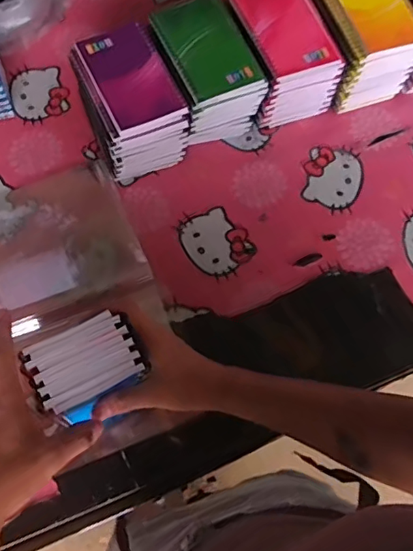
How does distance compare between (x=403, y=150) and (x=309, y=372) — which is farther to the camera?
(x=403, y=150)

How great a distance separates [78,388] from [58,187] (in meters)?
0.292

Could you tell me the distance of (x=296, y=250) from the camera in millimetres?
641

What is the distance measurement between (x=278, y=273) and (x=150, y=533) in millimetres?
369

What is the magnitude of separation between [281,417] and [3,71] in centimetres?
55.1

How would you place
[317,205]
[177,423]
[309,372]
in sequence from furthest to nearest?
[317,205]
[309,372]
[177,423]

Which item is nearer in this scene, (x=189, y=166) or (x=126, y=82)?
(x=126, y=82)

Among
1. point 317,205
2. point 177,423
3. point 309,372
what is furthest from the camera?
point 317,205

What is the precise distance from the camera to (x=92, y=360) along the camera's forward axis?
442mm

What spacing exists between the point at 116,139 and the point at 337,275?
0.963 feet

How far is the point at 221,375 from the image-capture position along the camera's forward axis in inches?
19.49

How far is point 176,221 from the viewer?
2.083 feet

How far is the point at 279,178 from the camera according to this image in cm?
67.1

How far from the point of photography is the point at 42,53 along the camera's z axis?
702mm

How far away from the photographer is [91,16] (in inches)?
29.14

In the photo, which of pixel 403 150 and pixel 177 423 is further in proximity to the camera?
pixel 403 150

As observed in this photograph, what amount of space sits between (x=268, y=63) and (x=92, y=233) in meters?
0.277

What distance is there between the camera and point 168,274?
1.992 feet

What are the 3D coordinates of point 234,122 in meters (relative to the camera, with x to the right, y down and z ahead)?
(0.033, -0.187, 0.662)

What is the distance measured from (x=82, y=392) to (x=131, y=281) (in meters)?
0.183

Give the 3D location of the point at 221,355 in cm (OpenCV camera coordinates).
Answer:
(1.6, 8.7, 58.9)

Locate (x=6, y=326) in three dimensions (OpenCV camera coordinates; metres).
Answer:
(-0.174, 0.045, 0.453)

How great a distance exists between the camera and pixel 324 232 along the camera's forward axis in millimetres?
654
